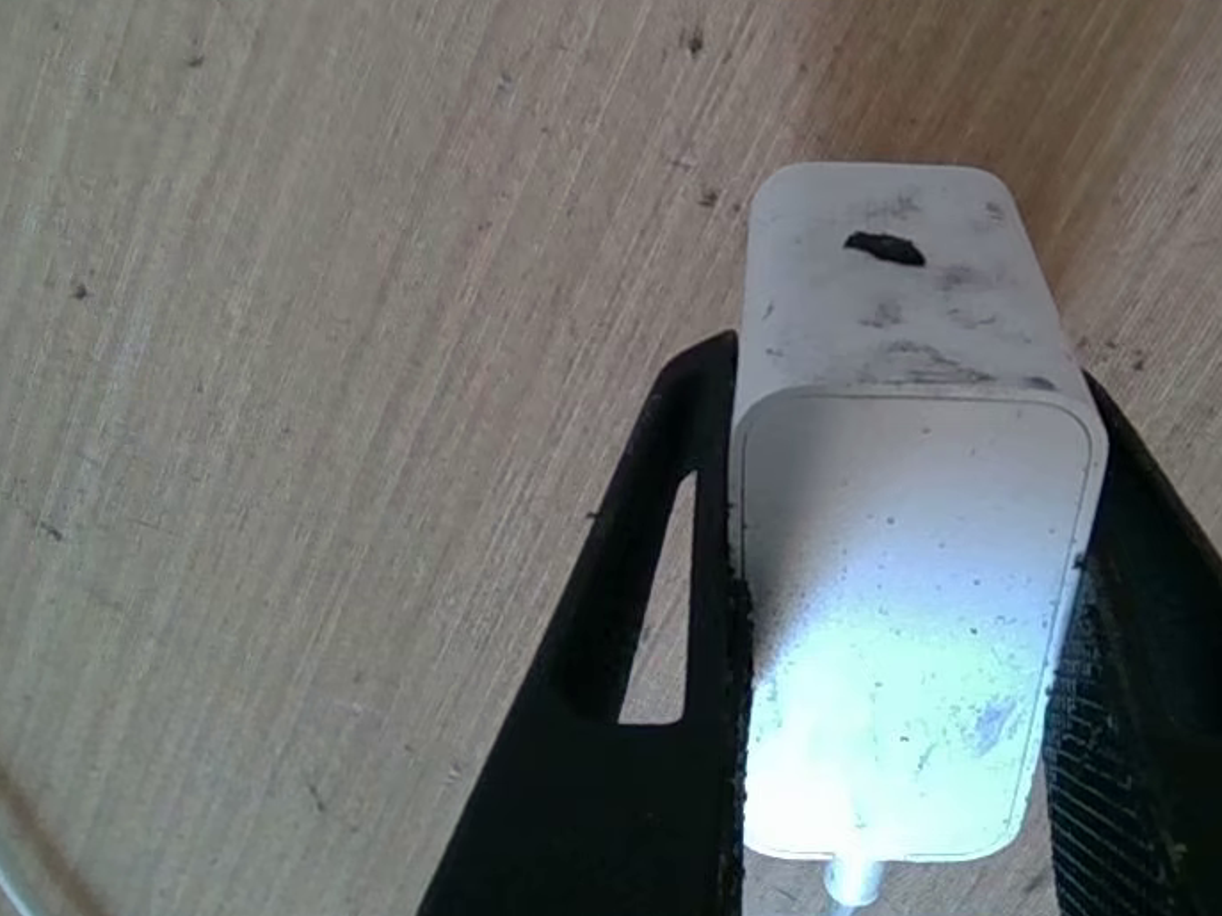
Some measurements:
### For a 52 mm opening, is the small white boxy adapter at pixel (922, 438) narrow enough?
Yes.

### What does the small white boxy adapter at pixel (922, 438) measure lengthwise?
Around 71 mm.

